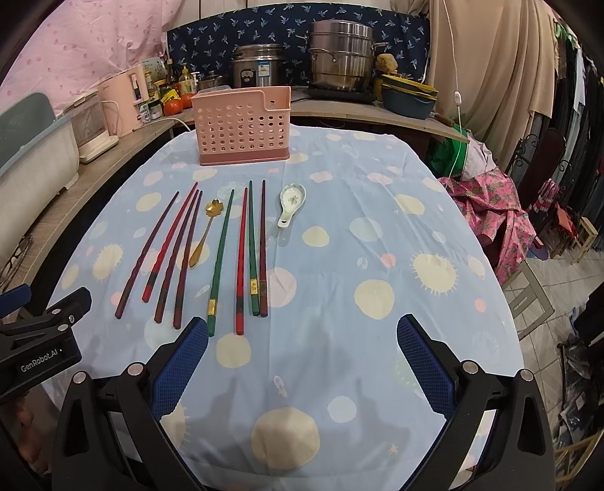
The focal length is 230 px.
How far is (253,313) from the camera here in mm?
218

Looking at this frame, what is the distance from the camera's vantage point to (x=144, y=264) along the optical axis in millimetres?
253

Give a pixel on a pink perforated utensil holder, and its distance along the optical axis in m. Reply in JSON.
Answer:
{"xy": [243, 126], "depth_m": 0.374}

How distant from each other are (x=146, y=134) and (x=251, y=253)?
0.591m

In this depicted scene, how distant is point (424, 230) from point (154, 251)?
1.244 ft

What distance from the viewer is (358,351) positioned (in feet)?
0.643

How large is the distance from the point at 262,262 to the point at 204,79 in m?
1.206

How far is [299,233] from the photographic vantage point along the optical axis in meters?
0.295

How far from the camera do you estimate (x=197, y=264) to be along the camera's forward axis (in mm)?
258

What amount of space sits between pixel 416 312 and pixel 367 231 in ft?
0.413

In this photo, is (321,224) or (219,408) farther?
(321,224)

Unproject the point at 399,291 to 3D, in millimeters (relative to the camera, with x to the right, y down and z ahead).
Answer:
(106, 41, 241)

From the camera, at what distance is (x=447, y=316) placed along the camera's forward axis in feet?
0.715

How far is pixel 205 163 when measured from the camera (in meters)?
0.418

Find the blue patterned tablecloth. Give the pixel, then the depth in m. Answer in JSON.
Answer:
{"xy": [377, 340], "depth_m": 0.204}

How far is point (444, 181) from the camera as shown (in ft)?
2.720

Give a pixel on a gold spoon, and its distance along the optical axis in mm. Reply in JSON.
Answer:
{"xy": [205, 232], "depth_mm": 293}

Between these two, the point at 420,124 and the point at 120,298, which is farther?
the point at 420,124

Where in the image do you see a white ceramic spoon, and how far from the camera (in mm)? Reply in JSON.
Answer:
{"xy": [289, 204], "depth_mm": 332}

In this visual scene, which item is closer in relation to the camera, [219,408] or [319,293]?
[219,408]

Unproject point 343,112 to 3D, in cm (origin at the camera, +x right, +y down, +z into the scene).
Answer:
(13.2, -46.5, 66.2)
